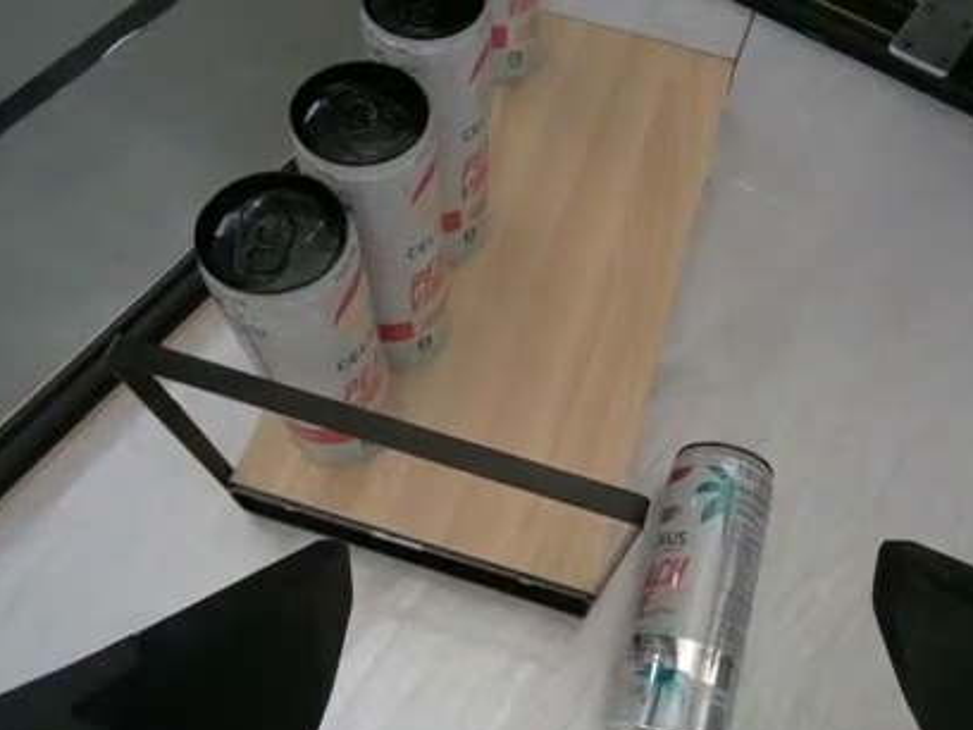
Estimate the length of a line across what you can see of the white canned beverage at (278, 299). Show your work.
Physical size ≈ 5.2 cm
Edges: (223, 312), (364, 279)
Apparent size = √((364 − 223)² + (312 − 279)²) = 145 px
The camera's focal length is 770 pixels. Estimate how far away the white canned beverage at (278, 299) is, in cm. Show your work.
Distance from the camera = focal length × physical size / apparent size = 770 × 5.2 / 145 = 27.6 cm
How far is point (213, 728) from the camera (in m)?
0.071
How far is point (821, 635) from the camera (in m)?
0.431
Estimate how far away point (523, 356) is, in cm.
44.0
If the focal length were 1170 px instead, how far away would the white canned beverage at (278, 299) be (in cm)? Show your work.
Distance from the camera = focal length × physical size / apparent size = 1170 × 5.2 / 145 = 42.0 cm
